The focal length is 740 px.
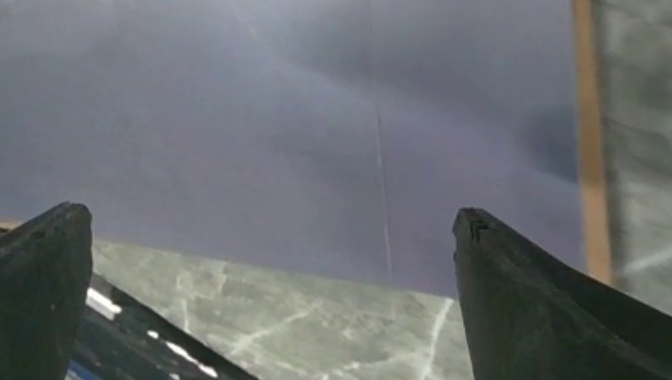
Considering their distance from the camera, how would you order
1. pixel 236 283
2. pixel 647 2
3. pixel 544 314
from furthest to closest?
pixel 236 283 > pixel 647 2 > pixel 544 314

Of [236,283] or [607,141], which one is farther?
[236,283]

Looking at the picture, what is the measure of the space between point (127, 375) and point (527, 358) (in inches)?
10.04

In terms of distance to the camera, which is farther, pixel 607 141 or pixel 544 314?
pixel 607 141

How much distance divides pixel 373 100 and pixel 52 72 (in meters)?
0.107

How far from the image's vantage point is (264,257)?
0.771 feet

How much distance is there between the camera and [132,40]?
20.1 cm

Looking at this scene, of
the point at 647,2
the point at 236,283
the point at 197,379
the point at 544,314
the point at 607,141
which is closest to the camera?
the point at 544,314

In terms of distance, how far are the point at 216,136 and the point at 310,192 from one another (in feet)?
0.103

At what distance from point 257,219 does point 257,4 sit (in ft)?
0.239

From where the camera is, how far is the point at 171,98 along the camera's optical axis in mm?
208

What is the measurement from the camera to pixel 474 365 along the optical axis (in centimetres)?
13.5

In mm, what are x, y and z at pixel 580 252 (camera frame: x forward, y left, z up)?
(181, -58, -14)

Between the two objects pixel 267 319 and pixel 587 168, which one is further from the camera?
pixel 267 319

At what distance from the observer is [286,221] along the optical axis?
22.0cm

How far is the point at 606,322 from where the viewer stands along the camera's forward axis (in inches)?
3.49

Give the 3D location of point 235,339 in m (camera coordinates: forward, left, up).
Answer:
(0.271, 0.037, -0.053)

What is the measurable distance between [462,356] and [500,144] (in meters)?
0.078

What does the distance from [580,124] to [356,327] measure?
105 millimetres

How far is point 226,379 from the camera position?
0.948 ft

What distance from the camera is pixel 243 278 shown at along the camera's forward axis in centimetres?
24.7

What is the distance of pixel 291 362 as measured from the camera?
0.861 ft

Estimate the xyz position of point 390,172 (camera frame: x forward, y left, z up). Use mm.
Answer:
(191, -14, 5)
